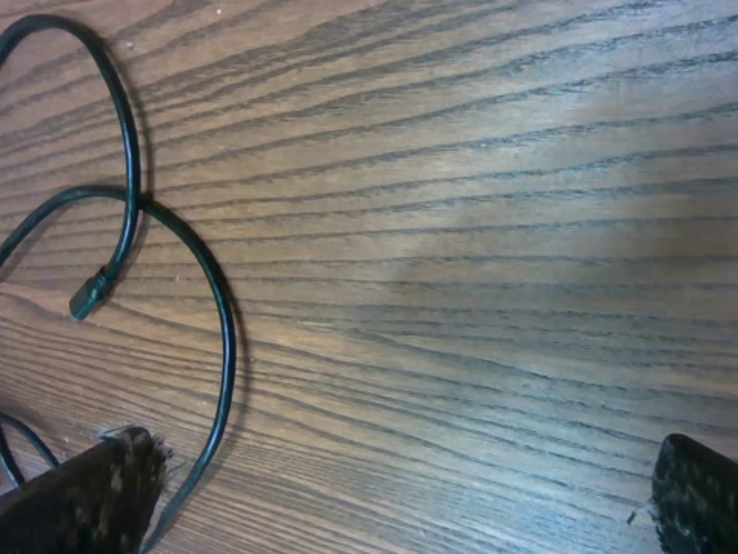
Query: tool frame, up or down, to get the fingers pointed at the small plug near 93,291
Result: down
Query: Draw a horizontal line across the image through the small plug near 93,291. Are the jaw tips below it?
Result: yes
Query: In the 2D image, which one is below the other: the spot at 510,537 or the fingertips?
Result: the spot at 510,537
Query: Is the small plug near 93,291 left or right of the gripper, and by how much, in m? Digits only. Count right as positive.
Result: -0.145
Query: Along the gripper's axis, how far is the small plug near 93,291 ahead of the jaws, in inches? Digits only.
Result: 4.9
